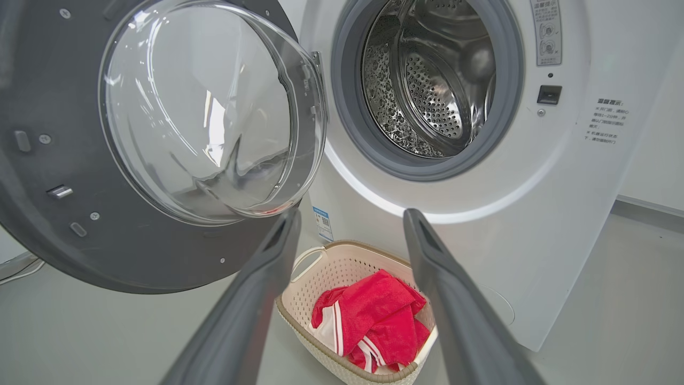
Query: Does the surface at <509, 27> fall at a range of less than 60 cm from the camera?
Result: yes
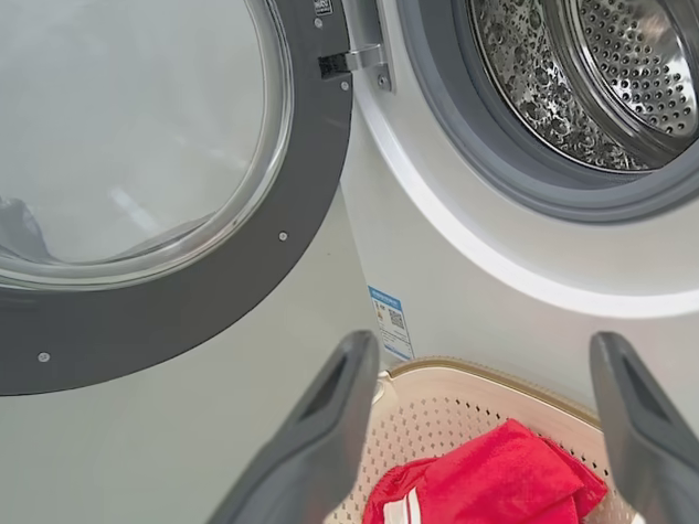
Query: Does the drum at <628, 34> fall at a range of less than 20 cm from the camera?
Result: no
